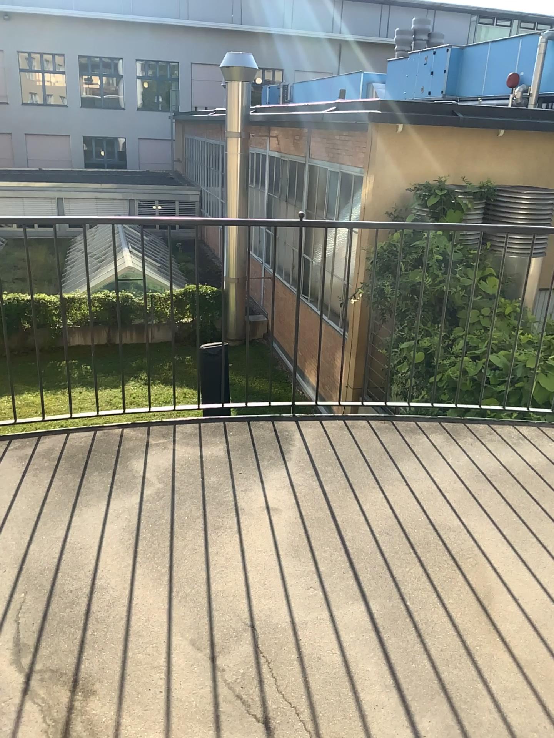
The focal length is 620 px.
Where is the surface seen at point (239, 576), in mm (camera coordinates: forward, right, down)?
(2096, -132, 715)

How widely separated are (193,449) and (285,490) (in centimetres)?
54

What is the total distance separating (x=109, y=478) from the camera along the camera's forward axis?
2621mm

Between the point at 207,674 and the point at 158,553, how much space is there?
55cm

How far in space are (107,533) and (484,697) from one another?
1.37 meters

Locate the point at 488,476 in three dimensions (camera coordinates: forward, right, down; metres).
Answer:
(2.77, 0.94, 0.49)

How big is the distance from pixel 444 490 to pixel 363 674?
107 centimetres

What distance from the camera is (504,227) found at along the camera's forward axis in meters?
3.06

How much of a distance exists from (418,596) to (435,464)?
0.90 meters

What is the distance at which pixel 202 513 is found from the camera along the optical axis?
7.98ft

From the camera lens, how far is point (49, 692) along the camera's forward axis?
1649 millimetres

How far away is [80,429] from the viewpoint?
302 cm

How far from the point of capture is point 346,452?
9.68 feet

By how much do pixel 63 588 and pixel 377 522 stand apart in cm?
117

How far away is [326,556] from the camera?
87.3 inches

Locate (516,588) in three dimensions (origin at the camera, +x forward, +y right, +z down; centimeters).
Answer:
(211, 82, 76)

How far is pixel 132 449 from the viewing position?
287cm

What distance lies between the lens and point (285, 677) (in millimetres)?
1723
